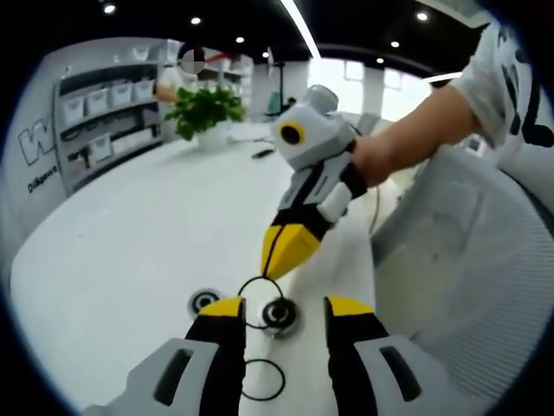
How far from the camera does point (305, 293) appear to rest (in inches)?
7.65

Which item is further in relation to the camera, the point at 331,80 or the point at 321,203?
the point at 331,80

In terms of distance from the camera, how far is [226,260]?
23.3cm

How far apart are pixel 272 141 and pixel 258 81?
4273 mm

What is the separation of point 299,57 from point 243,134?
15.281 ft

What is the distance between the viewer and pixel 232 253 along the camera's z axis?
24.4 cm

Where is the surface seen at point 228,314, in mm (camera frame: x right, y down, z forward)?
(-29, 54, 84)

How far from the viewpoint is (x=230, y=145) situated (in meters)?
0.833

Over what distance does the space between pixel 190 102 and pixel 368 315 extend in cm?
83.8

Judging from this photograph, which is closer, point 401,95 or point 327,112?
point 327,112

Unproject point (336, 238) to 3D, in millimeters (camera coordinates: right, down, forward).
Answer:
(83, 40, 274)

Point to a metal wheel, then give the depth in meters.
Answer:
(281, 315), 0.153 meters

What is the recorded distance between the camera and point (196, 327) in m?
0.069

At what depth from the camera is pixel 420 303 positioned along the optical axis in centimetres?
85.8

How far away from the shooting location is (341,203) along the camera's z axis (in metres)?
0.145

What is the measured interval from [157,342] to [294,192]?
0.224 m

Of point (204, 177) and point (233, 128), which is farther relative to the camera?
point (233, 128)

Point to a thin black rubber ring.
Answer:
(260,277)

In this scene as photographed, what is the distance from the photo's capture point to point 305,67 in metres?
3.821
